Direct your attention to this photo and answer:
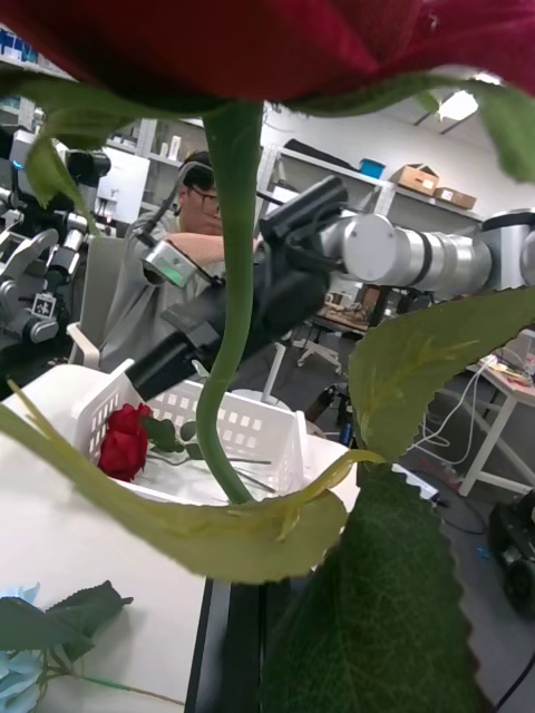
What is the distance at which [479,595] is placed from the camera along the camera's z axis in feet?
6.216

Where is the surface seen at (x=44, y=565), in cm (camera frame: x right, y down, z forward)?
(-26.4, 24.9, 51.6)

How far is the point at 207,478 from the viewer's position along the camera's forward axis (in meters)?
0.759

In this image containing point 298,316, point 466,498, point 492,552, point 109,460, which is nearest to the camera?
point 298,316

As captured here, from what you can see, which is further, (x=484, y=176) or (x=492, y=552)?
(x=484, y=176)

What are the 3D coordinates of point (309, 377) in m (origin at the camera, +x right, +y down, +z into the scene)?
(0.386, 0.178, 3.833)

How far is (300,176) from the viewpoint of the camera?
5.743 meters

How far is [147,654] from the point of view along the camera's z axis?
457 millimetres

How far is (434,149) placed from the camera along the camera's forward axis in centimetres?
543.9

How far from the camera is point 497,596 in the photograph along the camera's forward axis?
1.921 m

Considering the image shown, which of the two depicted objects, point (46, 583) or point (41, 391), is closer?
point (46, 583)

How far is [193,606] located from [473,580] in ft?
6.265

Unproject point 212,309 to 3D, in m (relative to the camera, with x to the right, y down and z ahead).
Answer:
(-0.049, -0.044, 0.405)

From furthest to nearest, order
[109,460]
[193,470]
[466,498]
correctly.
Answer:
[466,498]
[193,470]
[109,460]

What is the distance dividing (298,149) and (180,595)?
6026 mm

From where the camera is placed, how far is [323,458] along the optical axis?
98.2cm

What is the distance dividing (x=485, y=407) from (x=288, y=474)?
395.9 centimetres

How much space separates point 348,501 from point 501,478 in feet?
7.355

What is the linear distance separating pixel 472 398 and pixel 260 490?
3.868 metres

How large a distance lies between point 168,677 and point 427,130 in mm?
6266

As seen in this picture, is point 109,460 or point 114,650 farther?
point 109,460

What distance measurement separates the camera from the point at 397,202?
5.539 metres

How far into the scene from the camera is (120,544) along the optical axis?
582mm
